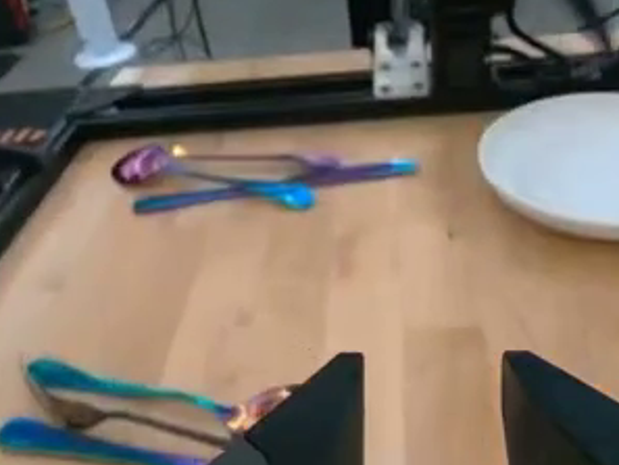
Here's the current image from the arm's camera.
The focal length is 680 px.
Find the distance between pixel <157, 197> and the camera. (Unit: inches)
I'd estimate 22.4 in.
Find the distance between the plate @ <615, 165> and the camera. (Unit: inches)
I'd estimate 19.6 in.
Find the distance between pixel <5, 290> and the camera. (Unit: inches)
I'd estimate 19.4 in.
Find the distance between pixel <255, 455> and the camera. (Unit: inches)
I'd estimate 2.7 in.
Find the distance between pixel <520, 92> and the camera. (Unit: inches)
I'd estimate 23.7 in.
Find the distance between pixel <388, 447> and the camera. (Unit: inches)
I'd estimate 13.1 in.
